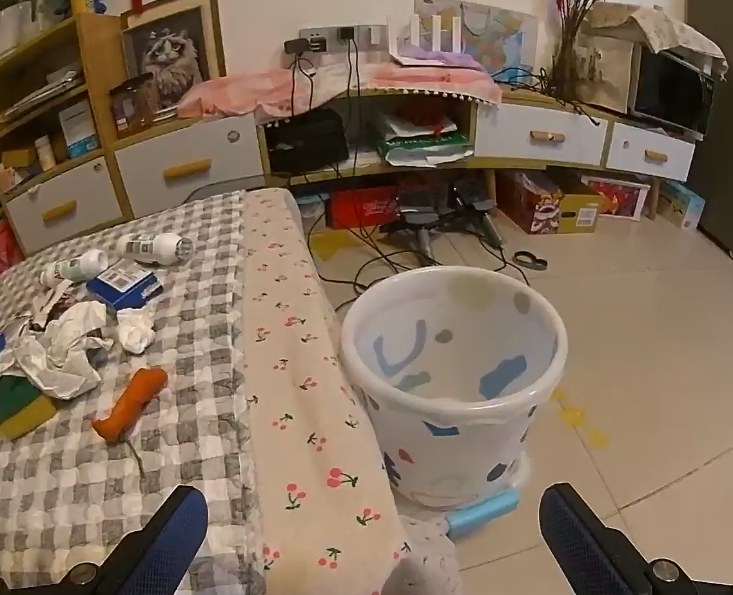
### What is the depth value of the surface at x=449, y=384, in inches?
18.2

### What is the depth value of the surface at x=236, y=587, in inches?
5.9

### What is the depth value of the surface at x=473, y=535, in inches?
17.5

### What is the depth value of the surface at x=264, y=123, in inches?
34.3

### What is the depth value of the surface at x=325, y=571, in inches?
6.4

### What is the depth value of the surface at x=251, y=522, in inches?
7.0

